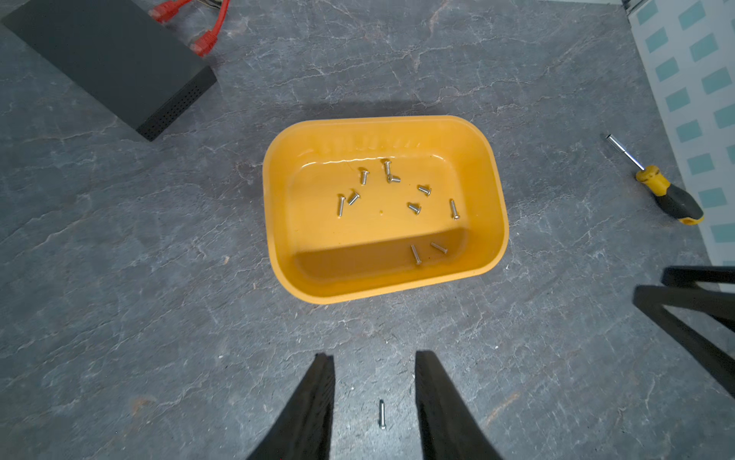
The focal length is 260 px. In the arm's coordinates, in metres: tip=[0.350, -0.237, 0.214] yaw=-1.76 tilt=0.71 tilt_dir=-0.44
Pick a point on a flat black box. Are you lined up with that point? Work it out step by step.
Flat black box: pixel (103, 59)
Going straight down, the gripper lands at: (333, 312)
Offset right in the image ~ -0.239 m
Offset up in the image ~ 0.237 m
Image right, in the arm's axes = (cos(yaw), sin(yaw)) = (cos(-1.76), sin(-1.76)) = (-0.188, -0.982)
Image up, in the arm's axes = (-sin(yaw), cos(yaw)) = (0.982, -0.188)
Move = offset right * image right + offset up * image up = -0.239 * (-0.188, -0.982) + 0.237 * (0.982, -0.188) = (0.278, 0.190) m
Goal = tip + move = (0.350, -0.237) + (0.278, 0.190) = (0.628, -0.047) m
Distance to move = sqrt(0.278**2 + 0.190**2) = 0.337 m
Lined up (within 0.02 m)? 0.337 >= 0.02, so no
